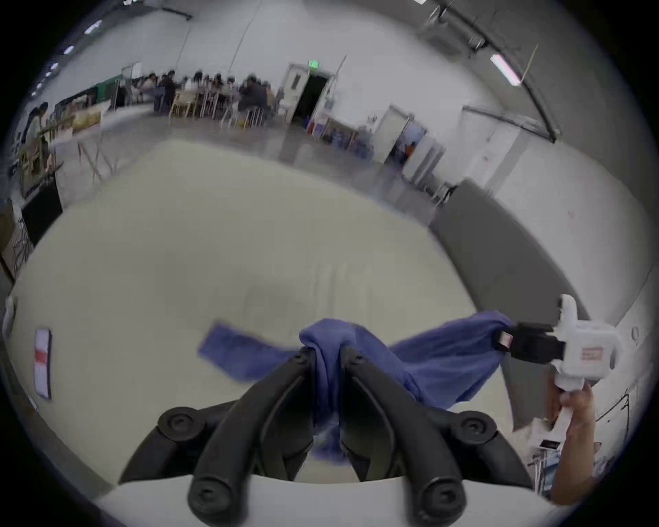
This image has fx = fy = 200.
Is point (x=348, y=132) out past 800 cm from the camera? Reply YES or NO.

NO

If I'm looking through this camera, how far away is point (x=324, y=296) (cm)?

approximately 53.0 cm

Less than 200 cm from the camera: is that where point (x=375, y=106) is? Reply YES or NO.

NO

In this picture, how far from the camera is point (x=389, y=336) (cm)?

approximately 52.3 cm

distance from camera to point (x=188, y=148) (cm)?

approximately 83.5 cm

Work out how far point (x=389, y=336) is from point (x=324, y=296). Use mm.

approximately 220 mm

